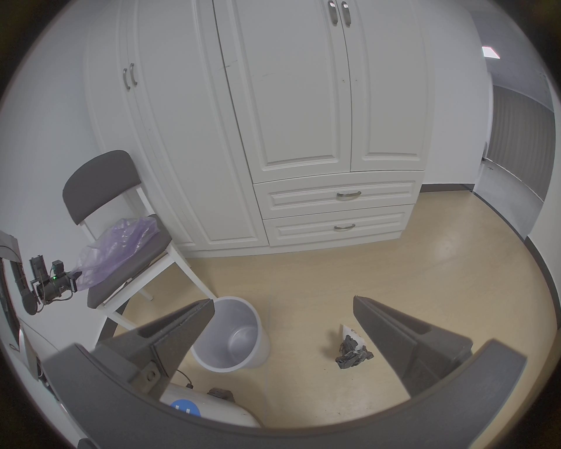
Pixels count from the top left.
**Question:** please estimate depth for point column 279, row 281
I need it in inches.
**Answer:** approximately 28.7 inches

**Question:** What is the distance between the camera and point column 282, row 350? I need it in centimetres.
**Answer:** approximately 47.5 centimetres

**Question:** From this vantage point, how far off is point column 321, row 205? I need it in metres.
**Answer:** approximately 0.654 metres

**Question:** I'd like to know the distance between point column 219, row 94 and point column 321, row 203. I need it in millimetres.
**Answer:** approximately 572 millimetres

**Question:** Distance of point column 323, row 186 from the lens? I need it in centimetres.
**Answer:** approximately 59.6 centimetres

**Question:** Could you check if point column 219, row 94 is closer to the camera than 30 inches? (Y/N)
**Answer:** Y

